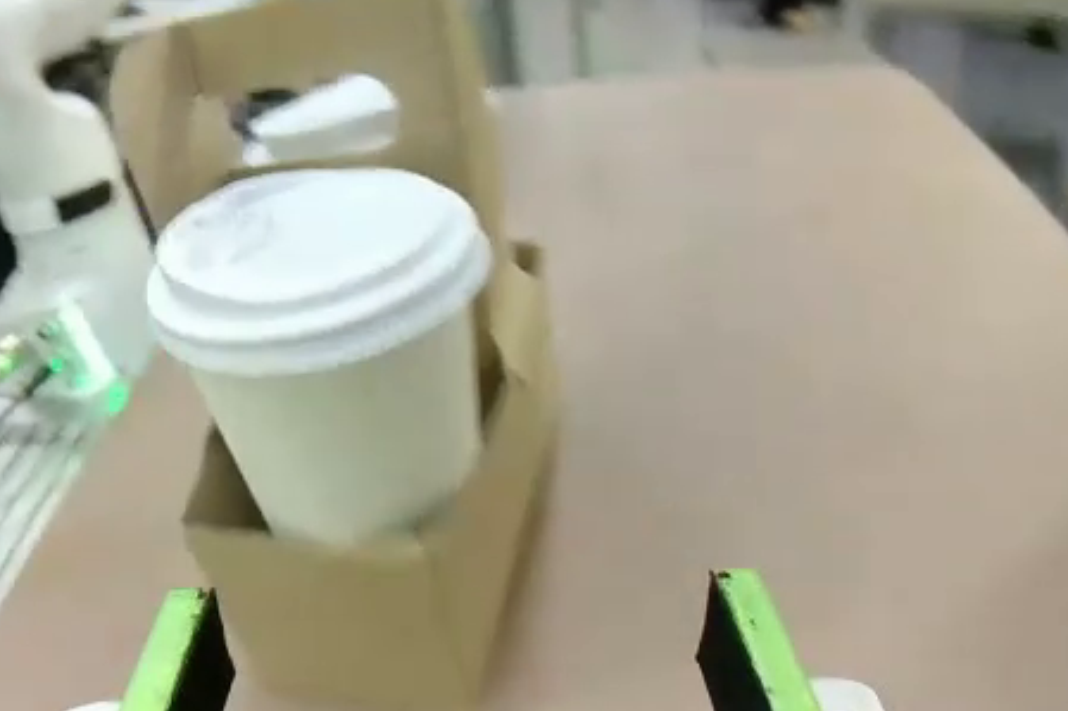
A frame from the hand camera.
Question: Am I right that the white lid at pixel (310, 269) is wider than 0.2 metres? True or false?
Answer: False.

